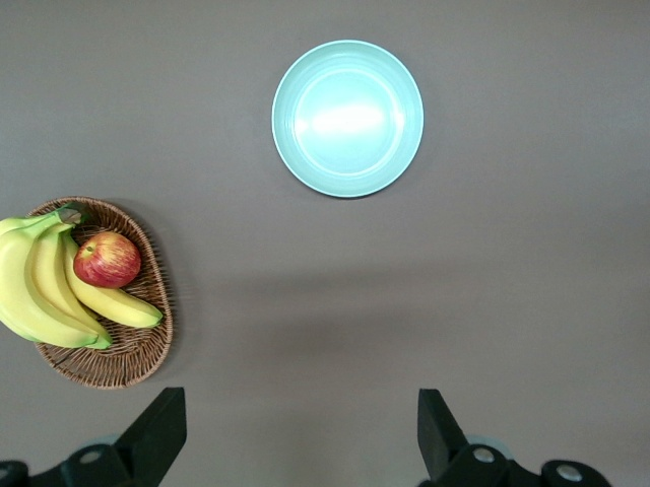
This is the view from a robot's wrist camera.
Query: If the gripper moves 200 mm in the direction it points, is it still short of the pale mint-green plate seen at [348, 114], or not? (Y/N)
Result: Y.
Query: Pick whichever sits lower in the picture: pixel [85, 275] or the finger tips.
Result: The finger tips.
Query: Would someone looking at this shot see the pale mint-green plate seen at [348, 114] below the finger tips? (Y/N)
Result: N.
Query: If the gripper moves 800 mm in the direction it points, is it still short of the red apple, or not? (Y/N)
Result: N.
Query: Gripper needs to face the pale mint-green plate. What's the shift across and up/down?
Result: 37 mm right and 209 mm up.
